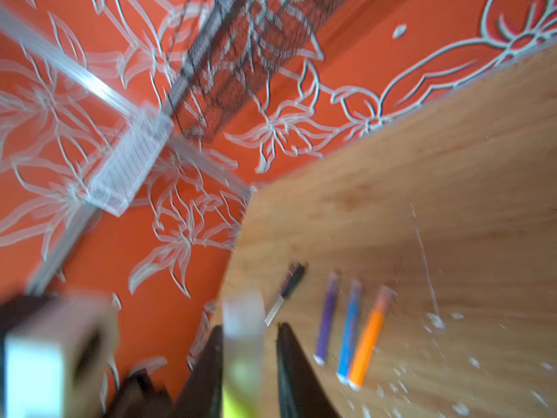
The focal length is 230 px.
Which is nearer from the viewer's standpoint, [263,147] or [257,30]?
[257,30]

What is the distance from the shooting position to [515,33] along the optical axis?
0.397m

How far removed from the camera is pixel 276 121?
0.626 metres

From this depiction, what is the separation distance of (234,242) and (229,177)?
0.229 metres

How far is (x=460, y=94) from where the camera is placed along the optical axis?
0.436 meters

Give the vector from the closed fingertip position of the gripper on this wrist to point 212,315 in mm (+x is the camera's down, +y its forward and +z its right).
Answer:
(268, 638, -200)

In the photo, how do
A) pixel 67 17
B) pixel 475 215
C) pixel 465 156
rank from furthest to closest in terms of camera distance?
1. pixel 67 17
2. pixel 465 156
3. pixel 475 215

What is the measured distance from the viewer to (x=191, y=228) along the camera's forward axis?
0.746m

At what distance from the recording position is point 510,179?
1.073 feet

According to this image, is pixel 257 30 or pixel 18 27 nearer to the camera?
pixel 257 30

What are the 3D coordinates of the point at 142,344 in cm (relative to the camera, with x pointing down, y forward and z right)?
(33.3, 58.7, -36.0)

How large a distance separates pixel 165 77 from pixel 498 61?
26.67 inches

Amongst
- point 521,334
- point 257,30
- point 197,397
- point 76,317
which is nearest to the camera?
point 197,397

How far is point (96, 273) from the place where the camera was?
0.548m

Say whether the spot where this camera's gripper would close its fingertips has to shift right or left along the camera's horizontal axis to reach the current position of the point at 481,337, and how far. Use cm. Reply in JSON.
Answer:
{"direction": "right", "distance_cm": 22.4}

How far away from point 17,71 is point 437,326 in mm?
993

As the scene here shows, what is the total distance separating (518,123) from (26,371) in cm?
51.5

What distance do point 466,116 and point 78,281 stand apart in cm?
85.0

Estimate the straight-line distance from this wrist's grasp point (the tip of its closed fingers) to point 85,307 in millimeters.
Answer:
71

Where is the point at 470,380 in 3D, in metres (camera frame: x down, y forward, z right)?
(0.163, 0.268, 0.193)

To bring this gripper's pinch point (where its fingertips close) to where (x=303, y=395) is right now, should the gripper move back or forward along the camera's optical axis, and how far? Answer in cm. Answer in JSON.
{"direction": "back", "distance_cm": 3.2}

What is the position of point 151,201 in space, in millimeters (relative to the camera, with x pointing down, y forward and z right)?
(-22, 678, -391)

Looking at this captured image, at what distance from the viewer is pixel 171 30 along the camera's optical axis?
0.469 metres

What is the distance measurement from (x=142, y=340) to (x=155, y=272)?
163mm

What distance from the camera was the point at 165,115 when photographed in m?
0.637

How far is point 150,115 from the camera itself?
0.587m

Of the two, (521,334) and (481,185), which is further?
(481,185)
